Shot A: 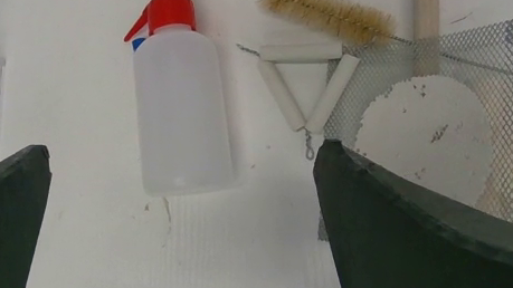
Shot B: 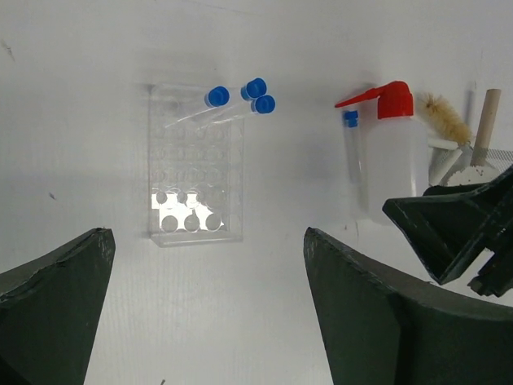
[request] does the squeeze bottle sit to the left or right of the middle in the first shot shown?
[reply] Left
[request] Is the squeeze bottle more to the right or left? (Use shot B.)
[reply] Right
